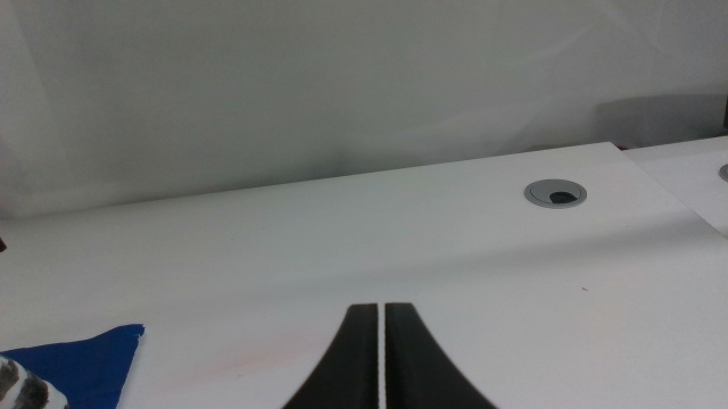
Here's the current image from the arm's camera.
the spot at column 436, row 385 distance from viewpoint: 8 cm
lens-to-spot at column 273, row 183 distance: 61 cm
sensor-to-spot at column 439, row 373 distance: 8 cm
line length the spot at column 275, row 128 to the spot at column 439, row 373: 51 cm
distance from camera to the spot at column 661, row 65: 61 cm
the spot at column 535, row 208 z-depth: 48 cm
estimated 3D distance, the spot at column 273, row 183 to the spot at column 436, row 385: 54 cm
